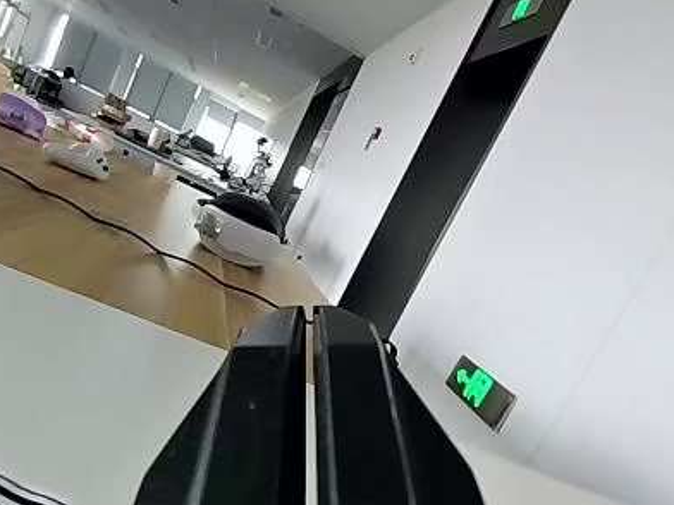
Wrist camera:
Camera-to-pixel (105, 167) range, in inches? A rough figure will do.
About 40 inches.
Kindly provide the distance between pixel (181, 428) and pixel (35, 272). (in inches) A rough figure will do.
That's roughly 17 inches.
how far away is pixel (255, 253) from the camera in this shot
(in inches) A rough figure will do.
It's 35 inches away.
